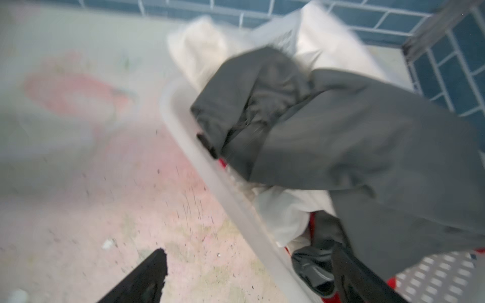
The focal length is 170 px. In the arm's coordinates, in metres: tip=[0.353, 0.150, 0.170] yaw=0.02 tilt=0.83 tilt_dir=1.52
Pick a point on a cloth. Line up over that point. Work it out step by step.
Cloth: pixel (336, 131)
Going straight down, the gripper lands at: (236, 237)
Error right in the picture: about 0.084 m
Error up in the picture: about 0.086 m
Picture right, in the arm's axes = (cos(yaw), sin(yaw)) = (cos(0.02), sin(0.02)) = (1.000, 0.020)
Picture up, in the arm's axes = (-sin(yaw), cos(yaw)) = (-0.020, 1.000)
Move = error right * picture right + error up * picture up = 0.084 * (1.000, 0.020) + 0.086 * (-0.020, 1.000) = (0.082, 0.088) m
Goal = tip + move = (0.353, 0.150) + (0.082, 0.088) = (0.435, 0.238) m
Length of the move = sqrt(0.082^2 + 0.088^2) = 0.120 m
Lined up already (within 0.02 m)? 0.120 >= 0.02, so no
